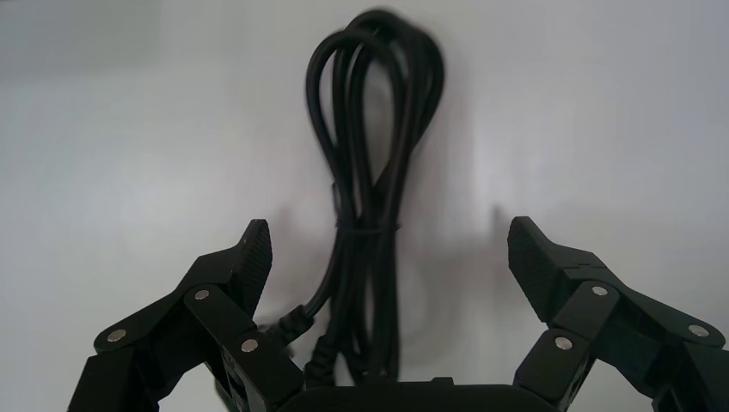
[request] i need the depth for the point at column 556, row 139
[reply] 16.8 in
